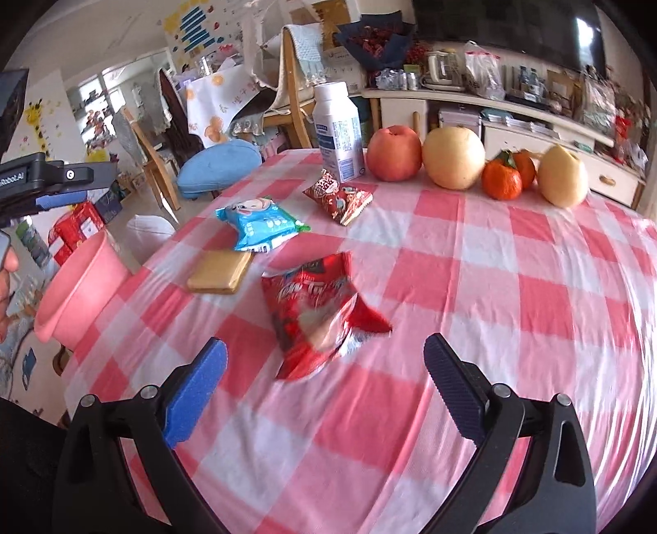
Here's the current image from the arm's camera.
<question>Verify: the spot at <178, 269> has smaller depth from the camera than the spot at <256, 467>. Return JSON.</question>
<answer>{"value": false}</answer>
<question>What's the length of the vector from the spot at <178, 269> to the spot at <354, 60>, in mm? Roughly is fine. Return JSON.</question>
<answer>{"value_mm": 1496}</answer>
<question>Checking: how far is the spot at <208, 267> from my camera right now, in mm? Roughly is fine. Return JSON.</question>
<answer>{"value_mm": 234}</answer>
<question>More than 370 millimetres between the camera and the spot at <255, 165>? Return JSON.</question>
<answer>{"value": true}</answer>
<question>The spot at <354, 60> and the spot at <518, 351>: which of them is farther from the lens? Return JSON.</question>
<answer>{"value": "spot at <354, 60>"}</answer>
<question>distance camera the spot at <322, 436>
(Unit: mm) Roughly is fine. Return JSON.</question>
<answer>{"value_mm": 122}</answer>
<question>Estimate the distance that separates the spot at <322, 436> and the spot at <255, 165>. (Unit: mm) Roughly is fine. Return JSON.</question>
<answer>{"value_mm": 721}</answer>
